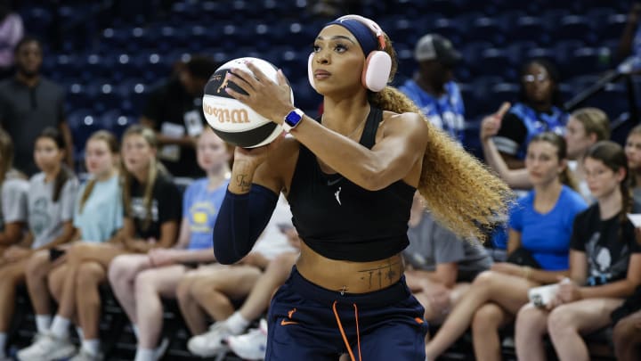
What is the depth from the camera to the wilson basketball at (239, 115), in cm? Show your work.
Edges: (246, 56), (245, 148)
True size across the view ~ 26.5 cm
Apparent size = sqrt((246 - 245)**2 + (148 - 56)**2) = 92 px
Focal length ~ 1770 px
Depth = focal length * true size / apparent size = 1770 * 26.5 / 92 = 509.8 cm
